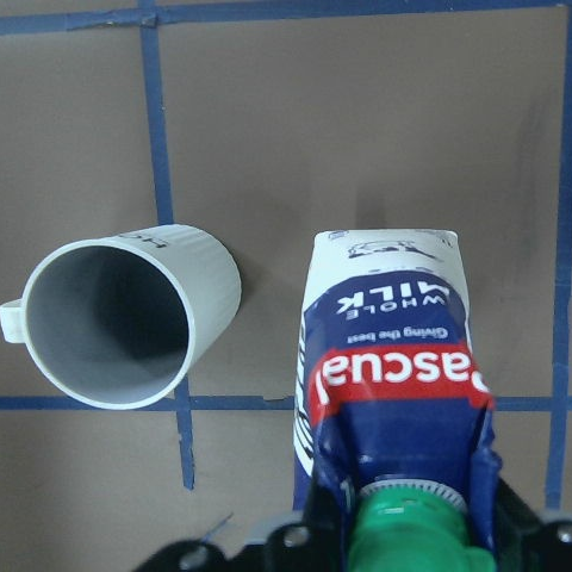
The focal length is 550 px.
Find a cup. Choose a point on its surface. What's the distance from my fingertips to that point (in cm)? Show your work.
Where the fingertips would meet: pixel (403, 489), depth ≈ 16.0 cm
Cup: pixel (116, 315), depth ≈ 33.0 cm
Forward = object depth − fingertip depth = 33.0 − 16.0 = 17.0 cm
Right of the fingertips ≈ -16.1 cm
Down from the fingertips ≈ -4.0 cm
Straight-line distance = √(forward² + right² + down²) = √(17.0² + (-16.1)² + (-4.0)²) = 23.8 cm
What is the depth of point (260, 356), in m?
0.359
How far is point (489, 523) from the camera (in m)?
0.127
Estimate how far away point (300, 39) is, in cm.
31.5
